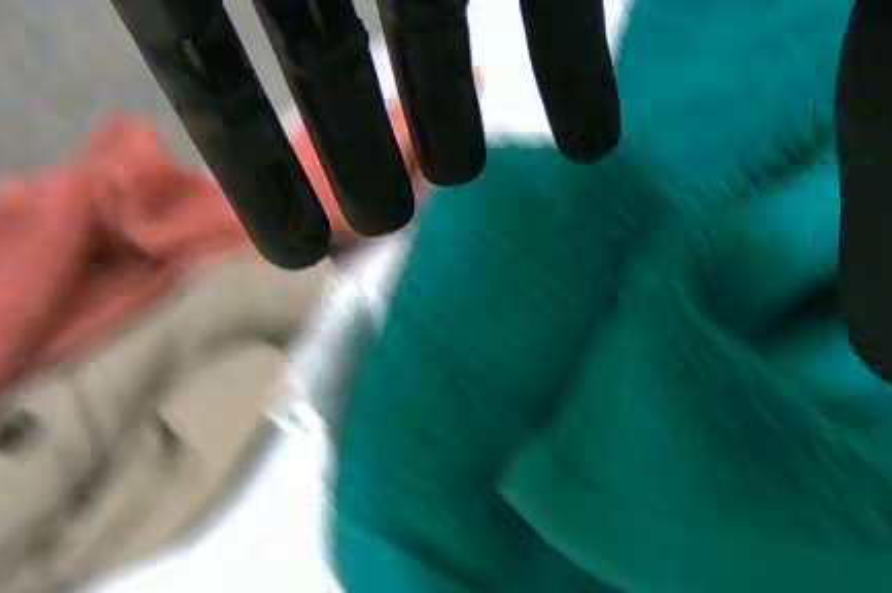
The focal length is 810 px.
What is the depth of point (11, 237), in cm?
34.7
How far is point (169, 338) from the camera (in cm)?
29.2
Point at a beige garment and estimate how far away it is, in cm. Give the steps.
Position in the image: (114, 451)
Edge pixels: (27, 382), (152, 551)
Span in the image = √((152 - 27)² + (551 - 382)²) = 210 px
True span ≈ 7.2 cm
Distance = focal length · true span / span in the image = 810 · 7.2 / 210 = 27.8 cm
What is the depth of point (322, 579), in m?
0.231
